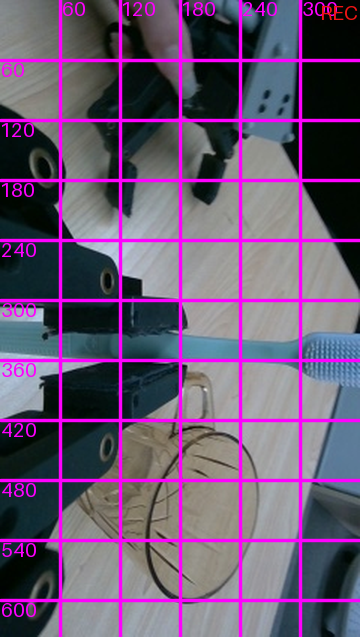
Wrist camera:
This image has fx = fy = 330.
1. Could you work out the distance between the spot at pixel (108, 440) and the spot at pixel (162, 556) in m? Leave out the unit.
0.140
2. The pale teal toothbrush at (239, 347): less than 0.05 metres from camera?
no
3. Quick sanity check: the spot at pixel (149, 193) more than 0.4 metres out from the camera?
no
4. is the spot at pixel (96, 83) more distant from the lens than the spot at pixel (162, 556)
yes
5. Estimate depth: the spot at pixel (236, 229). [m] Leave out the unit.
0.354
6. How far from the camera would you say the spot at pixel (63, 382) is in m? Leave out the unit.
0.080
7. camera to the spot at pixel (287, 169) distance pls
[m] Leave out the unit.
0.437
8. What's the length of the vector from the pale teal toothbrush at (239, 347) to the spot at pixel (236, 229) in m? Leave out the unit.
0.279
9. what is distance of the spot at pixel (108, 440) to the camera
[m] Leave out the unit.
0.072
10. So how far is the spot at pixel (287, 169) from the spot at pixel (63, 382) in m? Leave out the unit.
0.452
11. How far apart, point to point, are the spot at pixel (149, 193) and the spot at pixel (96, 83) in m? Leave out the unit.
0.089
